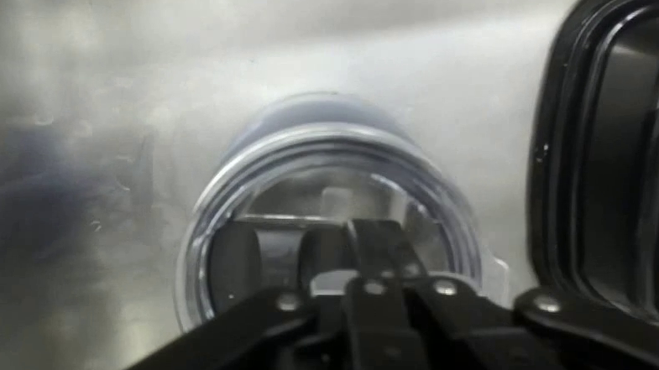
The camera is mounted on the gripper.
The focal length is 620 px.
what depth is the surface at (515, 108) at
About 27.9cm

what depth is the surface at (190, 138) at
About 27.8cm

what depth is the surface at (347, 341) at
About 10.7cm

